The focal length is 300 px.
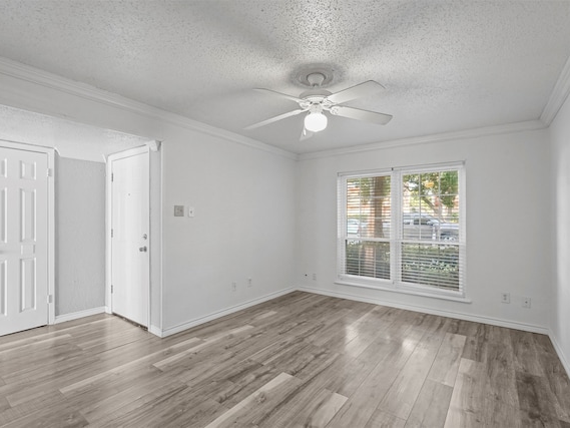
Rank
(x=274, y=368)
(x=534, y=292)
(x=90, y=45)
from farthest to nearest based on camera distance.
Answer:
(x=534, y=292) → (x=274, y=368) → (x=90, y=45)

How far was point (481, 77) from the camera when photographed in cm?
248

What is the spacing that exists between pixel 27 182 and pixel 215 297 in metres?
2.64

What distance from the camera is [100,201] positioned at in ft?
14.1

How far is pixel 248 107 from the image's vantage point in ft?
10.5

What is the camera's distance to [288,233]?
5391 millimetres

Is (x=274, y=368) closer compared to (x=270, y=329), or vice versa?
(x=274, y=368)

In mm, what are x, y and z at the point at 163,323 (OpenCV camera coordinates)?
(-1359, 1225, 3378)

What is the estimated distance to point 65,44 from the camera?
2.04m

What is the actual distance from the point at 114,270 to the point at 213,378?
2.49 m

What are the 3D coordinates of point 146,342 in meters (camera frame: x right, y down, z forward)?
(-1.48, 1.37, 3.22)

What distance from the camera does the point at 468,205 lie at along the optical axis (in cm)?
400

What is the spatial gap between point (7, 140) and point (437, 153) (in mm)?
5319

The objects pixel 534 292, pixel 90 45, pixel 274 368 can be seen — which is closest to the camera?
pixel 90 45

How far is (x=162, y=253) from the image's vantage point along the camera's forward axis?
3.40m

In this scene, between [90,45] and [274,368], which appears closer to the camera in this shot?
[90,45]

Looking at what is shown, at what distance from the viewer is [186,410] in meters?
2.09

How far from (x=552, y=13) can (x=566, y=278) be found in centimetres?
227

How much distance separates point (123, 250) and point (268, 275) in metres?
2.17

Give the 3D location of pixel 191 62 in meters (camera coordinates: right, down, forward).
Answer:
(-0.70, -1.14, 2.28)

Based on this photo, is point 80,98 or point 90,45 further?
point 80,98

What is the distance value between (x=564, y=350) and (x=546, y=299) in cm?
91

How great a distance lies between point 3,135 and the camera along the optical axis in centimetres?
323
